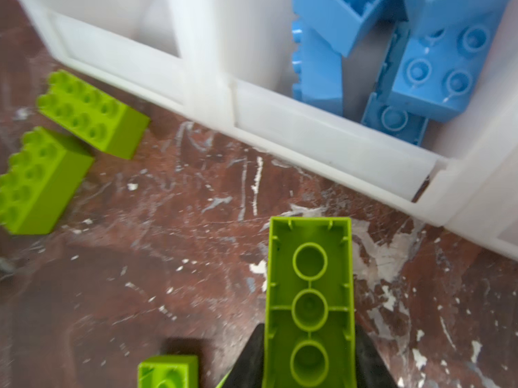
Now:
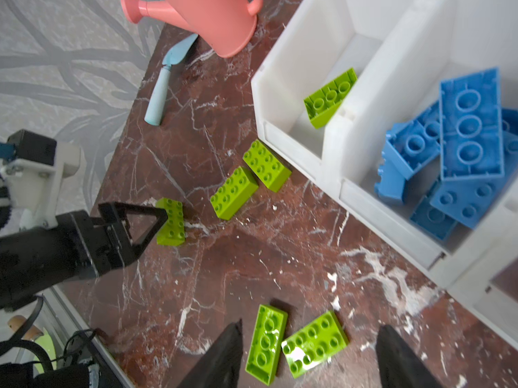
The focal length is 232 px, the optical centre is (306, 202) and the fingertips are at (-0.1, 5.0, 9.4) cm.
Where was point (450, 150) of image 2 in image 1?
out of view
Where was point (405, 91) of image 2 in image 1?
out of view
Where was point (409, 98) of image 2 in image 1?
out of view
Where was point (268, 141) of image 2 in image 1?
[77, 60]
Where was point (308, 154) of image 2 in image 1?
[154, 54]
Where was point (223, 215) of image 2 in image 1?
[25, 228]
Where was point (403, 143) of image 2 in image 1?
out of view
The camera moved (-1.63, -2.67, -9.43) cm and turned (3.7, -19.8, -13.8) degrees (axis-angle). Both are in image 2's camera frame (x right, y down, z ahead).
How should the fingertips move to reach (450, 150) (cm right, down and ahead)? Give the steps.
Same point in image 1: out of view, so can't triangulate
Depth: about 15.2 cm
Right of the camera: about 9.5 cm
Down from the camera: about -3.2 cm
From the fingertips = (right, down, depth) - fingertips = (9.5, -3.2, 15.2) - (-0.1, 5.0, 9.4) = (9.6, -8.2, 5.8) cm
Between the fingers? no
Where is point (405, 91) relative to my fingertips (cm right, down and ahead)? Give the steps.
Same point in image 1: out of view, so can't triangulate
Depth: about 19.8 cm
Right of the camera: about 8.5 cm
Down from the camera: about -8.9 cm
From the fingertips = (right, down, depth) - fingertips = (8.5, -8.9, 19.8) - (-0.1, 5.0, 9.4) = (8.6, -13.9, 10.4) cm
Between the fingers? no
